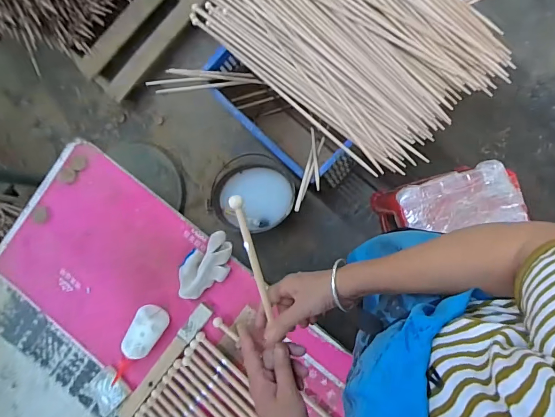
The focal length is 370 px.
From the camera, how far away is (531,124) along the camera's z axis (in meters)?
1.190

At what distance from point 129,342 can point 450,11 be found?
1.060 m

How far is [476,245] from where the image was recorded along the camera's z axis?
1.159 feet

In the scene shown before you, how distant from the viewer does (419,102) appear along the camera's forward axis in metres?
0.892

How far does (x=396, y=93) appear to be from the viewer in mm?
911

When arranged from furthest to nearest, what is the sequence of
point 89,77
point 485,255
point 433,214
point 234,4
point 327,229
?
point 89,77, point 327,229, point 234,4, point 433,214, point 485,255

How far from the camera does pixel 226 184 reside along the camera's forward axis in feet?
4.252

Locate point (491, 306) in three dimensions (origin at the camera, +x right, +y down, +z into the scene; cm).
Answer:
(21.9, 9.9, 35.7)

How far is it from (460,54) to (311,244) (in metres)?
0.775

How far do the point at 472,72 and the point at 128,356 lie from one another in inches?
39.10

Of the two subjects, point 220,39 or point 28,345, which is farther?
point 220,39

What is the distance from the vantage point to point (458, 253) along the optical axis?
0.367 metres

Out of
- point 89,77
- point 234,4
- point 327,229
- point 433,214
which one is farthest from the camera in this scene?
point 89,77

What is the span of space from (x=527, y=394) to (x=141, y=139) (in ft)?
5.078

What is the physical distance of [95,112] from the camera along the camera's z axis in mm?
1583

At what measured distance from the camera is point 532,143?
1183 millimetres

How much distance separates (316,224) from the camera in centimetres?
137.5

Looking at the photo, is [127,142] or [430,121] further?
[127,142]

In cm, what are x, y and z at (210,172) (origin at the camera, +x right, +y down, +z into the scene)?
(-25.1, -14.2, 148.2)

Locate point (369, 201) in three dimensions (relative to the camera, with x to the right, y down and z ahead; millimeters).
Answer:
(337, -25, 1311)

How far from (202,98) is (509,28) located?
1.149 metres

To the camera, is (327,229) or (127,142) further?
(127,142)

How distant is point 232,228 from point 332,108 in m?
0.558
